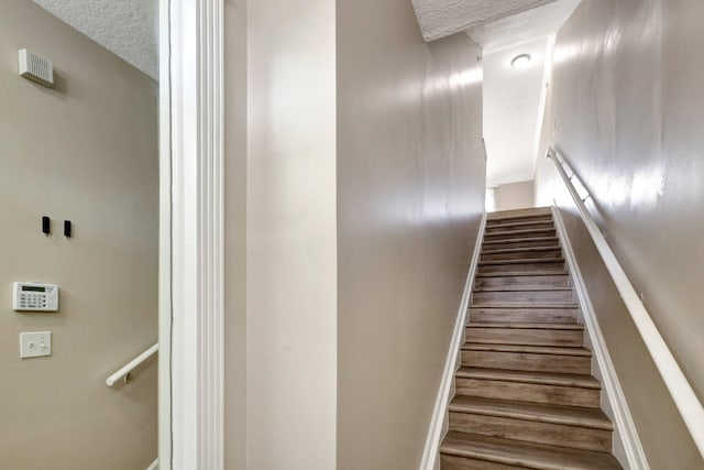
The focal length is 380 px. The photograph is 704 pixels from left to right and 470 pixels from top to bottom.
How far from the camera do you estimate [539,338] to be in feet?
8.97

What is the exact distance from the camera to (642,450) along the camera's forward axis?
1.67m

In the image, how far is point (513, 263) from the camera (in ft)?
12.2

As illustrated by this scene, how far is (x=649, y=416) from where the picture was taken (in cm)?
160

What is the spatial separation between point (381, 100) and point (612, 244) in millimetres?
1591

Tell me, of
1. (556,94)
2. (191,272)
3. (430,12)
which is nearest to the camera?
(191,272)

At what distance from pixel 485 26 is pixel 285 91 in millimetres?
3283

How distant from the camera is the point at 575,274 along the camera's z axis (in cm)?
305

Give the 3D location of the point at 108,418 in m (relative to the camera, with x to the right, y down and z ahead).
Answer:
(-0.92, 0.69, 1.45)

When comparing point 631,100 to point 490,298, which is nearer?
point 631,100

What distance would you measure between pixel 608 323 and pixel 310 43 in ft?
7.23

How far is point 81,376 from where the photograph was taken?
1.46 metres

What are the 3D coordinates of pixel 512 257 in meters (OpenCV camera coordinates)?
(1.63, 0.22, 3.91)

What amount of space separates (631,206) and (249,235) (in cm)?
175

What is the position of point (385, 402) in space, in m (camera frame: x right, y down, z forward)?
(0.12, 0.59, 1.36)

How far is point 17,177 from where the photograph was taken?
134cm

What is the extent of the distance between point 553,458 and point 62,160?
8.46 ft

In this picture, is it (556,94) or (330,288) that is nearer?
(330,288)

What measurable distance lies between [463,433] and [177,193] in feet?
6.84

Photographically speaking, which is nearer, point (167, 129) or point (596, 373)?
point (167, 129)

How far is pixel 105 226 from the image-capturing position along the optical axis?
1492 millimetres

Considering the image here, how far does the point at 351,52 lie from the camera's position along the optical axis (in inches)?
46.4

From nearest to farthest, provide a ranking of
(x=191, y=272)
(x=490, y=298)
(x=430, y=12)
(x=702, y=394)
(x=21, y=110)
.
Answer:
(x=191, y=272) → (x=702, y=394) → (x=21, y=110) → (x=430, y=12) → (x=490, y=298)
